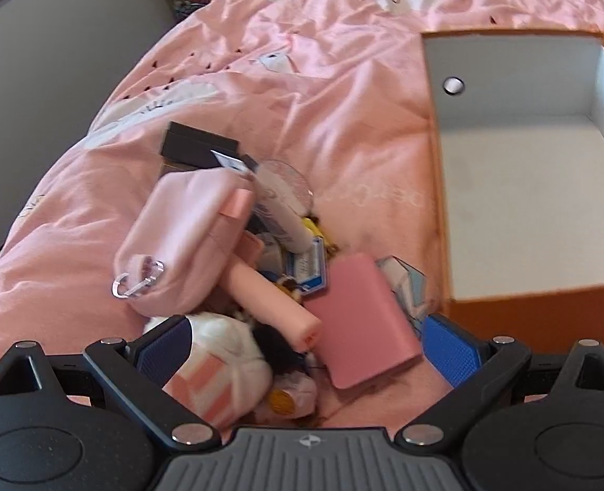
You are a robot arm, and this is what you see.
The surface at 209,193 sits 27.5 centimeters from the camera.
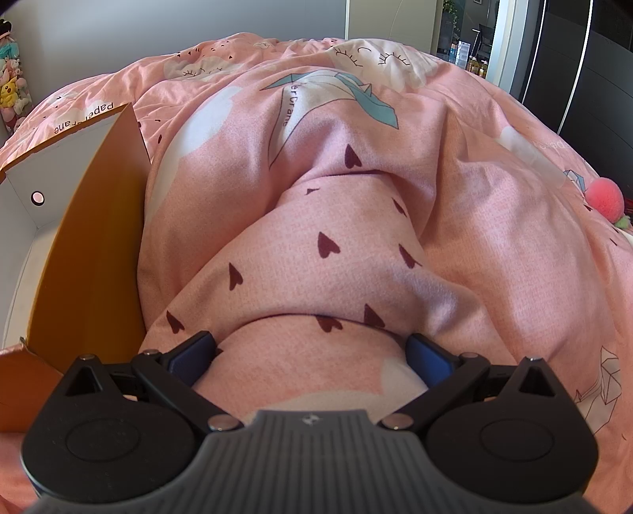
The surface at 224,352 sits 12.6 centimeters from the camera.
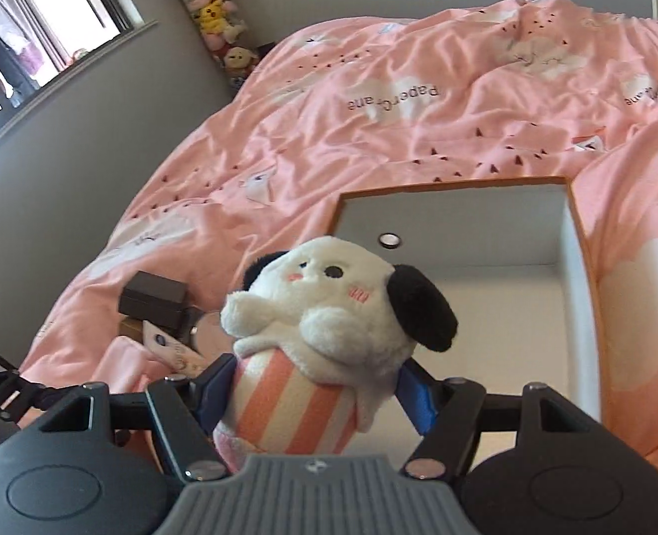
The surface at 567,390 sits 26.1 centimeters from the camera.
